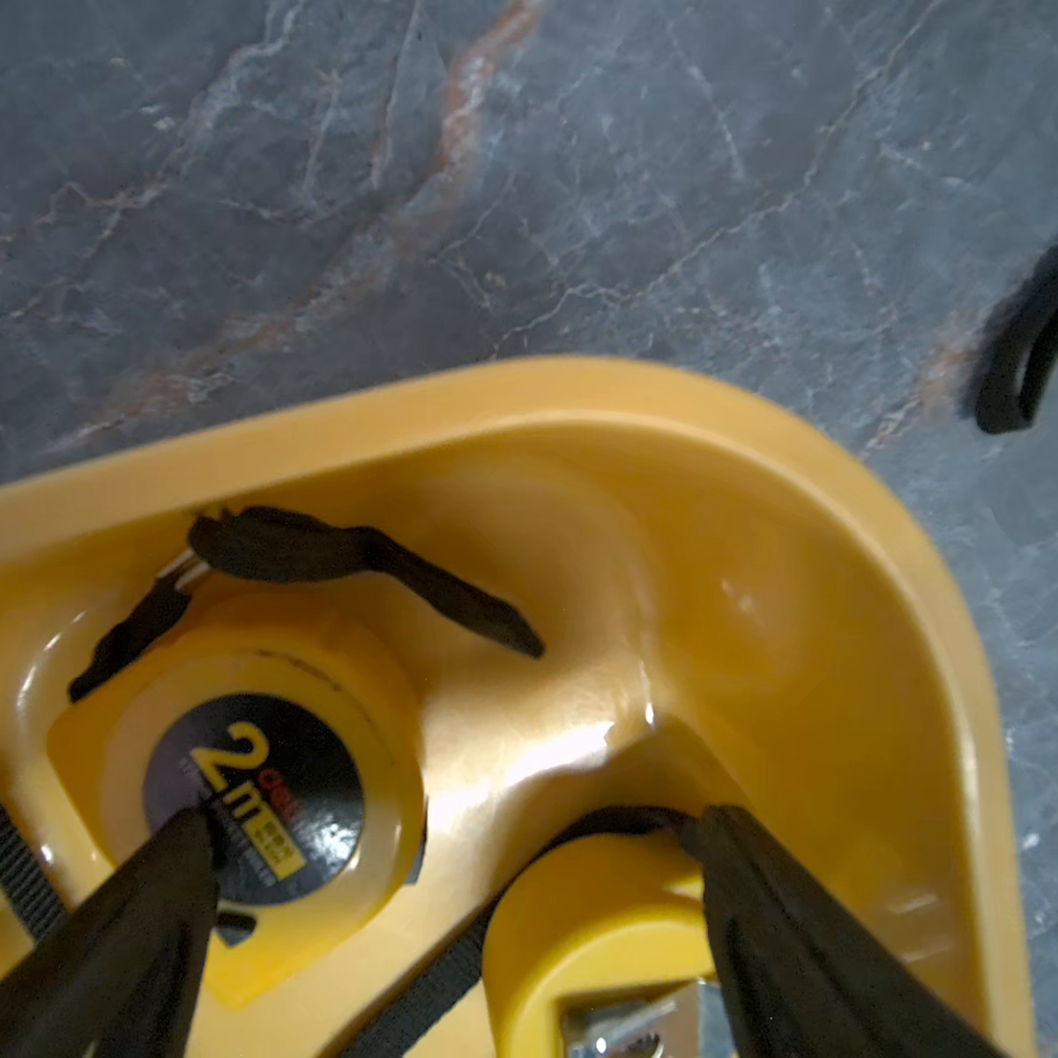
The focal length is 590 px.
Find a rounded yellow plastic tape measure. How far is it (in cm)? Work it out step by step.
Pixel: (261, 718)
Edge pixels: (160, 642), (371, 915)
Apparent size = sqrt((371 - 160)^2 + (915 - 642)^2) = 345 px
Actual size ≈ 5.2 cm
Distance from the camera = focal length * actual size / apparent size = 590 * 5.2 / 345 = 8.9 cm
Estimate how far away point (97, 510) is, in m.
0.05
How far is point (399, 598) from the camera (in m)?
0.12
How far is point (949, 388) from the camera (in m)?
0.12
